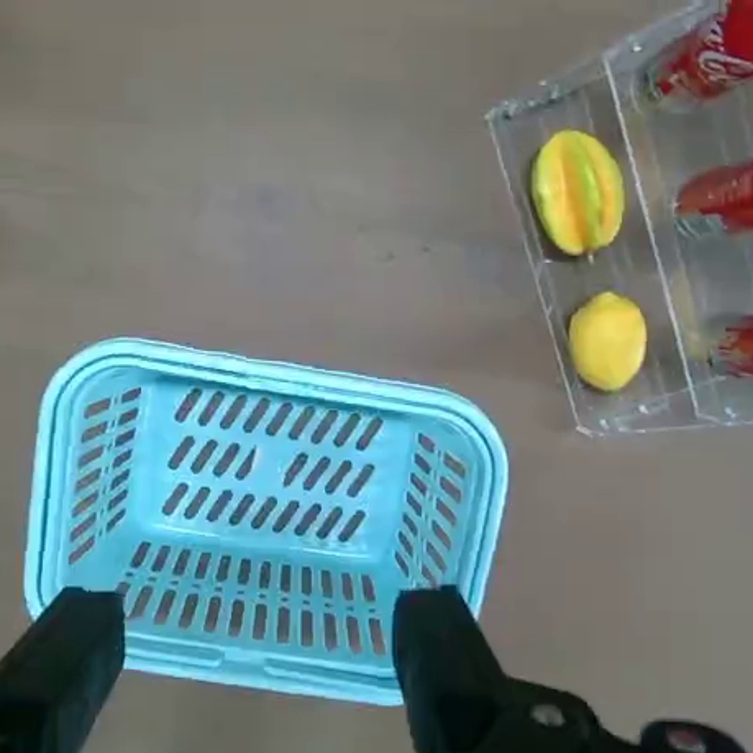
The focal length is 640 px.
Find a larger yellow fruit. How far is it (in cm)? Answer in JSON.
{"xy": [578, 192], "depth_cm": 52.3}
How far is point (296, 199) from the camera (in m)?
0.577
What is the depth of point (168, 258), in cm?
58.4
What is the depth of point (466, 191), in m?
0.578
